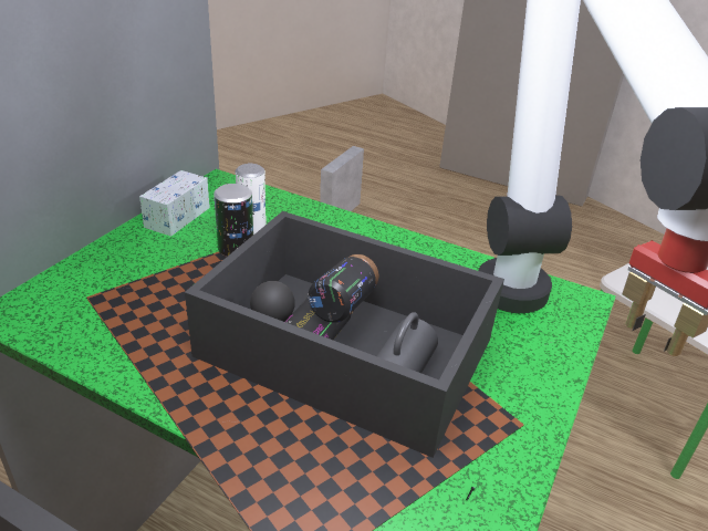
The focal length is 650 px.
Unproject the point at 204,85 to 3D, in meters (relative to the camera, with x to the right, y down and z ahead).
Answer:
(-0.311, -0.372, 1.331)

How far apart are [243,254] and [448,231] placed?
205.3 cm

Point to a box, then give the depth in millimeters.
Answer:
(175, 202), 1199 millimeters

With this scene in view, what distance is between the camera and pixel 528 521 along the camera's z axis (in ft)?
2.503

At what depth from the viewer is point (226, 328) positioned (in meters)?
0.882

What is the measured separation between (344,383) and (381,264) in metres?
0.254

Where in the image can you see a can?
(232, 217)

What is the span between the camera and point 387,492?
2.561 ft

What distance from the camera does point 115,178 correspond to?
1.189 meters

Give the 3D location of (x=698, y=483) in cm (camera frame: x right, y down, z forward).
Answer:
(98.8, 62.7, 187.2)

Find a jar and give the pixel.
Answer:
(343,288)

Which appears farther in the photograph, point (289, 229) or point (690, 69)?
point (289, 229)

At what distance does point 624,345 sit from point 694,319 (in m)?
1.809

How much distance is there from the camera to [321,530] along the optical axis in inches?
28.90

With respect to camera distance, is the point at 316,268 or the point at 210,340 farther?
the point at 316,268

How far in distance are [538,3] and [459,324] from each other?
483mm

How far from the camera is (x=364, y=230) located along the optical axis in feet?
4.184

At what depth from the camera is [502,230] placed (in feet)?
3.367

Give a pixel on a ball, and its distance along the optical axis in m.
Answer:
(273, 300), 0.931 m

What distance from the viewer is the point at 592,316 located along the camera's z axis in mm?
1091

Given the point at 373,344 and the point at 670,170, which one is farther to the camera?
the point at 373,344
